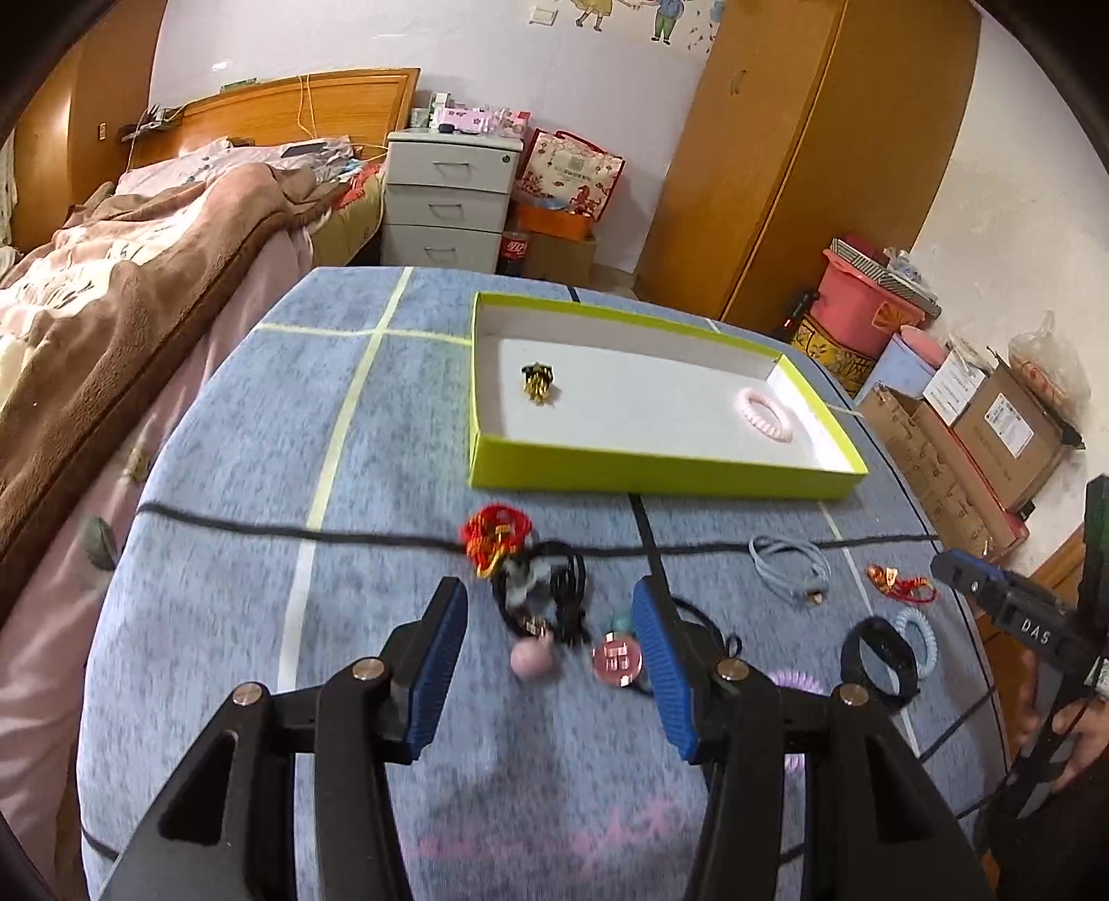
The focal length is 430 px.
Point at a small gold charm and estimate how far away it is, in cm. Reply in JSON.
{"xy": [537, 376], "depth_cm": 25.0}
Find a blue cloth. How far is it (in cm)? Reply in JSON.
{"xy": [556, 789], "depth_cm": 11.9}
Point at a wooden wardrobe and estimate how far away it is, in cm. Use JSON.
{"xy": [745, 211], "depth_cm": 88.3}
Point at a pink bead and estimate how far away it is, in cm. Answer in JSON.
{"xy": [533, 658], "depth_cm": 14.2}
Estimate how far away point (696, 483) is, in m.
0.218
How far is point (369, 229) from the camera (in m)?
0.997
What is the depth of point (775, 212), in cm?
80.1
